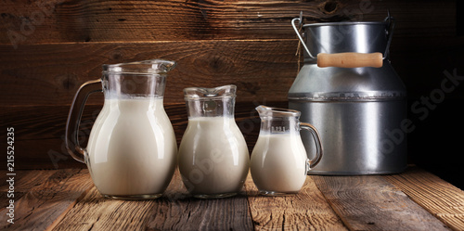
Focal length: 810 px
> Of the two, the wooden grip on milk can at (350, 59) and the large glass pitcher at (127, 132), which one is farther back?
wooden grip on milk can
> Of the two, point (241, 150) and the aluminum milk can at (352, 97), which one is farther back?
aluminum milk can at (352, 97)
> Of the two, point (277, 50) and the glass pitcher handle at (76, 119), which one is farther back?
point (277, 50)
> Of the two, point (232, 131) and point (381, 163), which one is farther back?
point (381, 163)
> how far is it the aluminum milk can at (352, 97) to the glass pitcher handle at (76, 119)
Measure in m. A rough figure will do. Just the number.
0.5
> Compute the norm of the vector from the wooden grip on milk can at (350, 59) to point (381, 163). Measure in m. A rough figure will do. Just the number.
0.2
